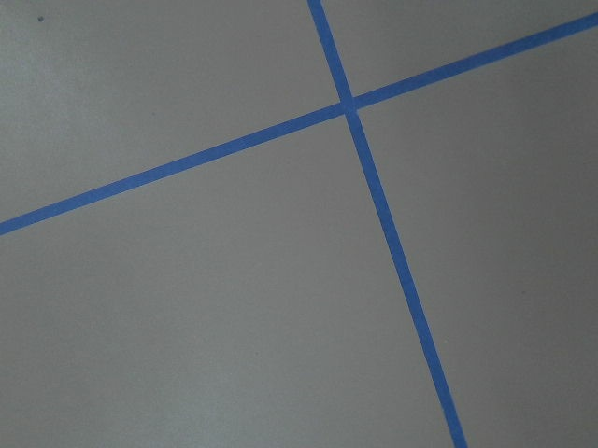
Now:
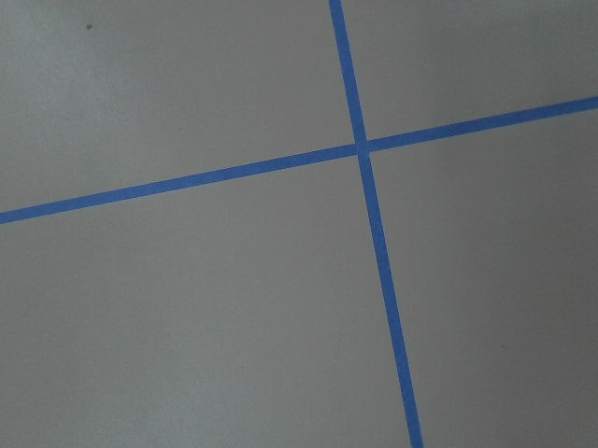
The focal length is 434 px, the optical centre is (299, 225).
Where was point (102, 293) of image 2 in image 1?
[99, 298]
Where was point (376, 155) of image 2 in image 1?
[364, 111]
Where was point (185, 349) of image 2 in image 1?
[194, 343]
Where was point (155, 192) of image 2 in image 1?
[138, 185]
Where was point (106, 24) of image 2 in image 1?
[59, 14]
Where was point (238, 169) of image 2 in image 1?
[222, 147]
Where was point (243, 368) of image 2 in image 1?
[257, 354]
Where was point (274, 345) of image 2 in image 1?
[286, 326]
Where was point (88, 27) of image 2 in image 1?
[40, 19]
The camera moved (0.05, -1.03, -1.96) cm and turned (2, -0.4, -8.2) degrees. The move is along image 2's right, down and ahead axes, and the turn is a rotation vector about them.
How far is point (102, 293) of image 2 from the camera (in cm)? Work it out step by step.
In image 1: (99, 298)
Lens distortion: small
With the camera's turn undone = (99, 298) rotated by (-2, 0.4, 8.2) degrees = (92, 284)
Parallax in x = 92 − 102 = -10 px
Pixels from centre = 92 − 299 = -207 px
Depth = (focal length × move right − pixels from centre × move ahead) ÷ parallax = (434 × 0.05 − (-207) × (-1.96)) ÷ (-10) = (21.7 − 405.72) ÷ (-10) = -384.02 ÷ (-10) = 38.4 cm
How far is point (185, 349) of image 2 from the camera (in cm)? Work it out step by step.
In image 1: (194, 343)
Lens distortion: small
With the camera's turn undone = (194, 343) rotated by (-2, 0.4, 8.2) degrees = (179, 343)
Parallax in x = 179 − 185 = -6 px, too small to triangulate
Estimated depth ≈ 38.0 cm
